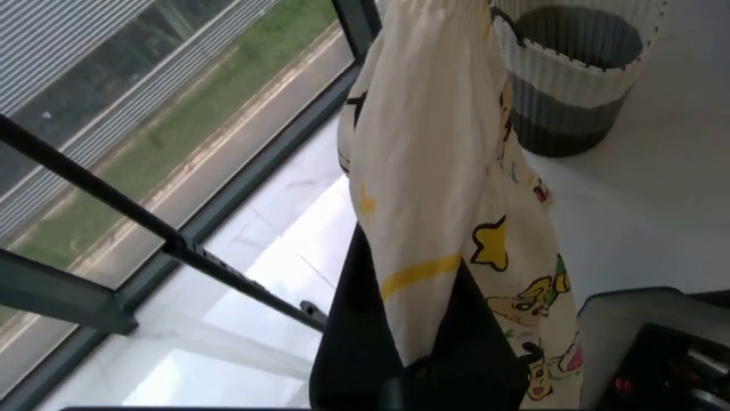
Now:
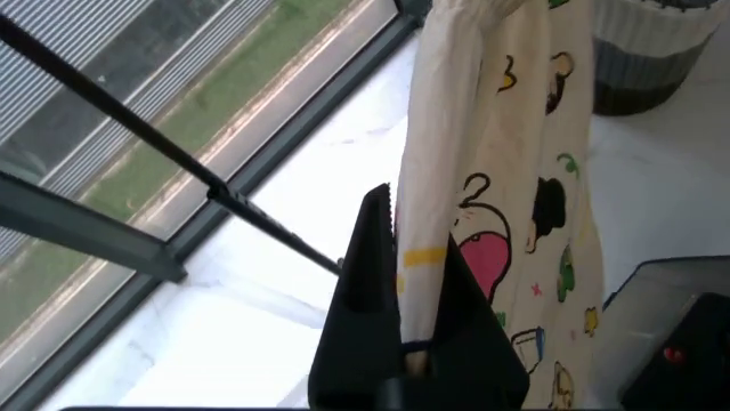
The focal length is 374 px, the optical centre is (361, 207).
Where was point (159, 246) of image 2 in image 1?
[106, 294]
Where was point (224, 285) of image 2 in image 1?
[180, 336]
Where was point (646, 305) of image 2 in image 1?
[596, 337]
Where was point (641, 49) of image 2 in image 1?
[576, 100]
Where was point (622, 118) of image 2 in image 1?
[562, 159]
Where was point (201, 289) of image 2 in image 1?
[154, 340]
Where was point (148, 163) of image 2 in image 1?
[97, 204]
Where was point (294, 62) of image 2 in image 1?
[254, 100]
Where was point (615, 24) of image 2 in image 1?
[549, 79]
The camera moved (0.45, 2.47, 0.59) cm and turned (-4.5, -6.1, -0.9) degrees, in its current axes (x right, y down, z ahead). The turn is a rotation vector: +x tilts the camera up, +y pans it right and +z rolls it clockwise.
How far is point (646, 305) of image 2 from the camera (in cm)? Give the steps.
Match in image 1: (596, 337)
Lens distortion: small
Without the rotation = (596, 337) rotated by (4.5, 6.1, 0.9) degrees = (647, 318)
Parallax in y = 318 - 305 = 13 px
Pixels from centre = 318 - 207 = 111 px
Depth = (focal length * move down - pixels from centre * move ahead) / parallax = (374 * 2.47 - 111 * 0.59) / 13 = (923.78 - 65.49) / 13 = 858.29 / 13 = 66.0 cm
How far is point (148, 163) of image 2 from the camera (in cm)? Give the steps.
Match in image 1: (97, 204)
Lens distortion: small
Without the rotation = (97, 204) rotated by (4.5, 6.1, 0.9) degrees = (152, 172)
Parallax in y = 172 - 163 = 9 px, too small to triangulate
Depth ~ 110.0 cm
